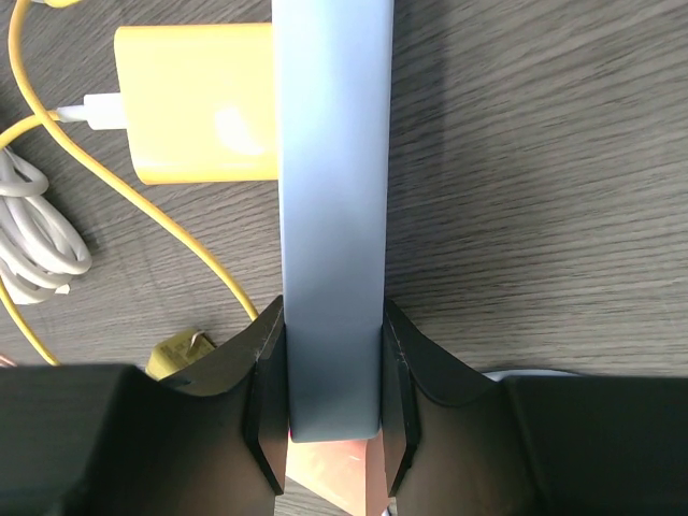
Could you estimate how far the surface at (x=371, y=183) is from the camera?
4.0 inches

How far off is the surface at (x=542, y=29) from whoever took this picture?
4.2 inches

Guess how far the surface at (x=134, y=460) is from the lens.
1.5 inches

I need to know if the surface at (x=282, y=69) is closer than 6 inches to the camera. Answer yes or no.
yes

Given 6 inches, is the surface at (x=633, y=243) nearer the camera than that? Answer yes or no.
yes

